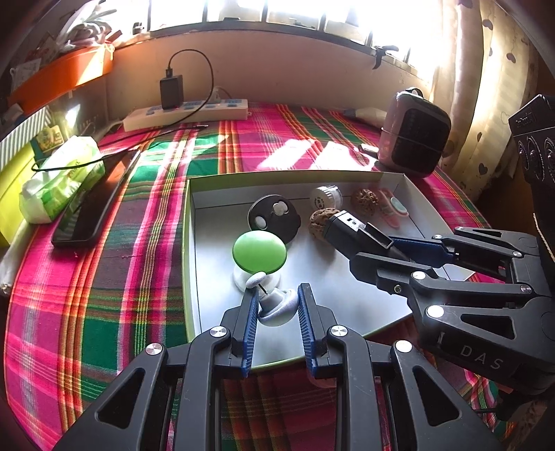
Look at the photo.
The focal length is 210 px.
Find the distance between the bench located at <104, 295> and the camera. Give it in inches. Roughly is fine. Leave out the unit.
5
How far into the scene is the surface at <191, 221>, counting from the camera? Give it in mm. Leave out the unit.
157
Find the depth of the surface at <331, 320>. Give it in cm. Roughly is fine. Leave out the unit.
9
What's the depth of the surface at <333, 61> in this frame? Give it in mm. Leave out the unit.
389
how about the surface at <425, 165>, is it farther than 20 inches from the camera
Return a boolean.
False
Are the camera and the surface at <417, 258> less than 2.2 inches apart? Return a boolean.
False
